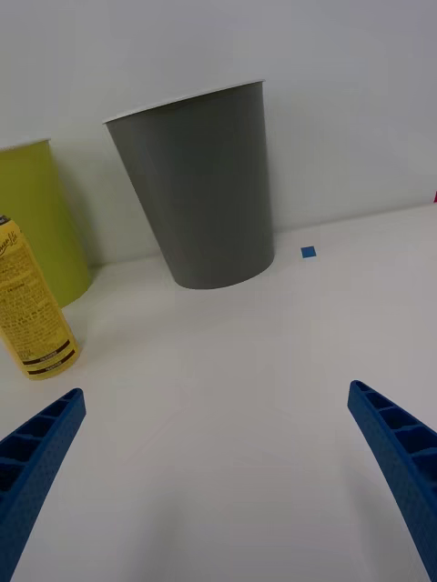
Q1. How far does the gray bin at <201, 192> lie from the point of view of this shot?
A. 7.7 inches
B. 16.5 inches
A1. B

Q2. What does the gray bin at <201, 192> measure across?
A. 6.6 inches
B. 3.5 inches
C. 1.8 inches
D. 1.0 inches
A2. A

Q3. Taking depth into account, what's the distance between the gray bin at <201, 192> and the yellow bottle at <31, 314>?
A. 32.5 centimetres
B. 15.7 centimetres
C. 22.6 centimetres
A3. C

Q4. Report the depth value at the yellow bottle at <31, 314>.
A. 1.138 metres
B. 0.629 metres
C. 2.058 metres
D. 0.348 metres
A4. D

